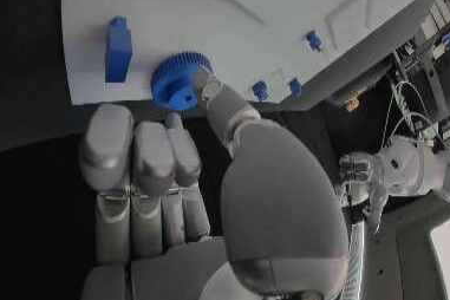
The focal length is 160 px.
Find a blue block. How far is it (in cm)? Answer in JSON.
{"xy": [118, 50], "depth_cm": 6.8}
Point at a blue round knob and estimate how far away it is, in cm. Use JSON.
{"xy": [171, 82], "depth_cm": 13.0}
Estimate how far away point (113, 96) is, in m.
0.13
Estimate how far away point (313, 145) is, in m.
1.67
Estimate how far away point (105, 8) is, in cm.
6.6
